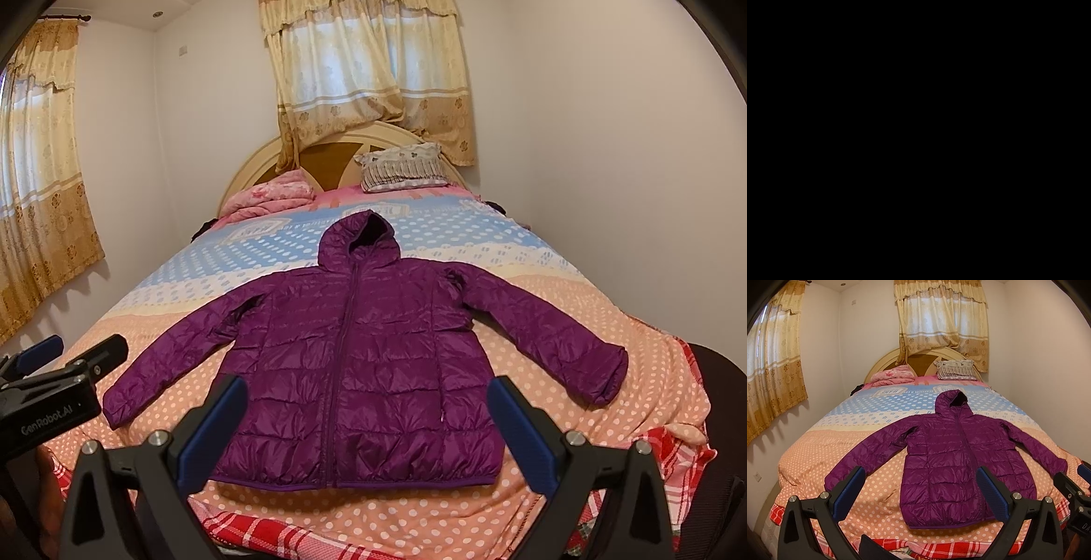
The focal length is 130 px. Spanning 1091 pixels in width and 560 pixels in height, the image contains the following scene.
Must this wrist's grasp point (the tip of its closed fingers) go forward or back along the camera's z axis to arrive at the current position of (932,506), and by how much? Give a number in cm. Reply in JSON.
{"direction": "forward", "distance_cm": 15.1}

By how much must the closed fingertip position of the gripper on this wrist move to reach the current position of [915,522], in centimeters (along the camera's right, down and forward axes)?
(-1.1, 18.1, 12.5)

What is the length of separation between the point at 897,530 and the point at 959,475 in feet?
0.763

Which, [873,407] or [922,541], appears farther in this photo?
[873,407]

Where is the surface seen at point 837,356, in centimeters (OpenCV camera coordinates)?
(-149.4, -130.5, 178.5)

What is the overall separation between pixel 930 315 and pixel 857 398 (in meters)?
1.634

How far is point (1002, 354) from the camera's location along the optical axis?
1.682 metres

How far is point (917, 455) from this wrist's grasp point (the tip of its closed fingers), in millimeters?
322

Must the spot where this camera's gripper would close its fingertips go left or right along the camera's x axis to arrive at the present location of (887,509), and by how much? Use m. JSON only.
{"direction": "left", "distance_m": 0.090}

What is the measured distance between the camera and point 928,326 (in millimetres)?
1567

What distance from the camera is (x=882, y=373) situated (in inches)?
62.01

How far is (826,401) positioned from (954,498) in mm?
2203

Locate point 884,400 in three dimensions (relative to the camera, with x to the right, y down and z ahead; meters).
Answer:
(-0.295, -0.237, 1.053)

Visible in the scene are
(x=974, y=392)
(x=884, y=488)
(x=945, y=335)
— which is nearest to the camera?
(x=884, y=488)

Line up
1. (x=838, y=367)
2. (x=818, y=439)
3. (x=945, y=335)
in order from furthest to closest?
(x=838, y=367)
(x=945, y=335)
(x=818, y=439)

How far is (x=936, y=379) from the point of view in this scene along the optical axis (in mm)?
1712

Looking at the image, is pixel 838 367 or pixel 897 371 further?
pixel 838 367

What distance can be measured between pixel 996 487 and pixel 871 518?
0.352 metres

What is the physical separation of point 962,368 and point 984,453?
1672mm

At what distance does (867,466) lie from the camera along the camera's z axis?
0.420 m

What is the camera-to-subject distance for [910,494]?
1.046ft

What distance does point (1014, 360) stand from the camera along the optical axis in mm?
1615

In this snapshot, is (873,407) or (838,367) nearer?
(873,407)

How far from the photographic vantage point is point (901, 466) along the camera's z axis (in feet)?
1.402

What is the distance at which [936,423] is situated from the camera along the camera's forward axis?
633 mm

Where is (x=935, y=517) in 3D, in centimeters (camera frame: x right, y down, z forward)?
(3.4, 20.0, 25.7)

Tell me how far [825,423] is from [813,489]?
1.867 ft
